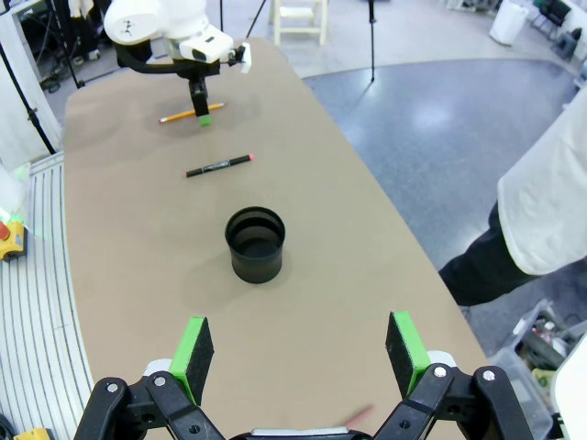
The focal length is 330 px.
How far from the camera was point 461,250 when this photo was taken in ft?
5.472

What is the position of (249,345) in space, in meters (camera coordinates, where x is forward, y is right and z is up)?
(0.472, -0.063, -0.171)

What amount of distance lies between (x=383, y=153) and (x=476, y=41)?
2652 mm

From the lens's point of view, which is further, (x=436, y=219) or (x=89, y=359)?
(x=436, y=219)

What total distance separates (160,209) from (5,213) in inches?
20.31

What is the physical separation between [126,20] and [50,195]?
54.8 cm

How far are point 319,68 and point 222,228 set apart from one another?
2225 millimetres

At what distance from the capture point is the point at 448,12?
3.455 m

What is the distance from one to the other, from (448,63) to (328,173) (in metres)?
2.885

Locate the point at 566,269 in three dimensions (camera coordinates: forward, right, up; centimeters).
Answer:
(163.6, 179.9, -26.1)

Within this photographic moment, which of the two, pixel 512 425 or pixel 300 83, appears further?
pixel 300 83

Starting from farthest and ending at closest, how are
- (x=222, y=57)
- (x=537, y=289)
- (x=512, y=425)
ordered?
(x=537, y=289), (x=222, y=57), (x=512, y=425)

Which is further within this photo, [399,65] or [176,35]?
[399,65]

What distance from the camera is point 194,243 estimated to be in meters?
0.546

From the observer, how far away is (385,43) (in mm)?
2695

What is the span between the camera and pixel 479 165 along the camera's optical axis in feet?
6.623

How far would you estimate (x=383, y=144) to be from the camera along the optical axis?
79.06 inches

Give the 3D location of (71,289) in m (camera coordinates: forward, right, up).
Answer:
(0.615, -0.490, -0.131)

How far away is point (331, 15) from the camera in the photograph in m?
2.908

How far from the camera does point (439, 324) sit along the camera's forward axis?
50.4 centimetres

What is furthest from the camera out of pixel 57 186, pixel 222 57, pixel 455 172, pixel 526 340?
pixel 455 172

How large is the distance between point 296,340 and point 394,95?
90.16 inches

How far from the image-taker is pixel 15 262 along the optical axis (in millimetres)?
621
